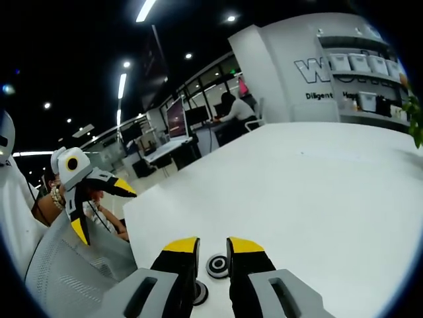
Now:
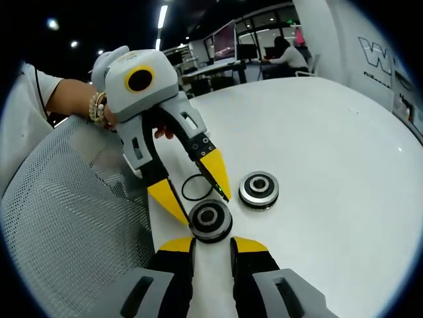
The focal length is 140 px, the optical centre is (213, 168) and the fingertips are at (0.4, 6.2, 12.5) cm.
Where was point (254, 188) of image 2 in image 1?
[216, 267]
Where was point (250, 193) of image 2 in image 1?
[214, 270]
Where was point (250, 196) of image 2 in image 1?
[214, 272]
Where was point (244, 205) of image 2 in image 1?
[212, 277]
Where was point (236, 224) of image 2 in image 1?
[210, 290]
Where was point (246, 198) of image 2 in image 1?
[211, 273]
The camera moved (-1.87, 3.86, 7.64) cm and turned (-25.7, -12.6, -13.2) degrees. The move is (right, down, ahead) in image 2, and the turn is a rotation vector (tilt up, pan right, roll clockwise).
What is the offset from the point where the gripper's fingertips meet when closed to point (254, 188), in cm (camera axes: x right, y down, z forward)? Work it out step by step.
Same point in image 1: (216, 267)
Lens distortion: too large to triangulate
Estimated depth ≈ 13.3 cm
Right of the camera ≈ 4.1 cm
Down from the camera ≈ 1.9 cm
Offset = (right, down, depth) − fingertips = (4.1, 1.9, 13.3) − (0.4, 6.2, 12.5) = (3.7, -4.3, 0.8) cm
Between the fingers? no
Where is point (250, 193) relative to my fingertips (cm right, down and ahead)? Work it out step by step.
Same point in image 1: (214, 270)
Lens distortion: too large to triangulate
Estimated depth ≈ 13.5 cm
Right of the camera = (x − centre x) × depth / focal length = (250 − 213) × 13.5 / 140 = 3.6 cm
Down from the camera = (y − centre y) × depth / focal length = (193 − 168) × 13.5 / 140 = 2.4 cm
Offset = (right, down, depth) − fingertips = (3.6, 2.4, 13.5) − (0.4, 6.2, 12.5) = (3.2, -3.8, 1.0) cm
Between the fingers? no
